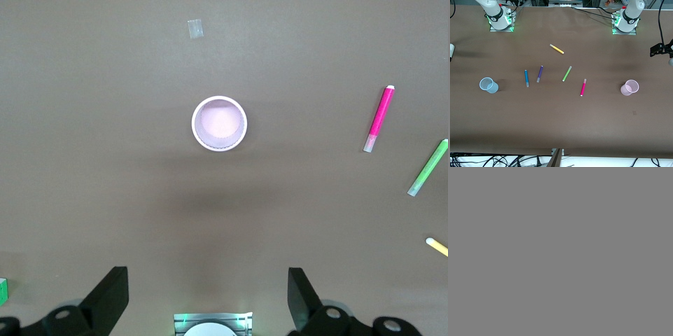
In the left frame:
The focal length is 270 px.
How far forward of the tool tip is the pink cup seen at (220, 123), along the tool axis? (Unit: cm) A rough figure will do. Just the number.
37

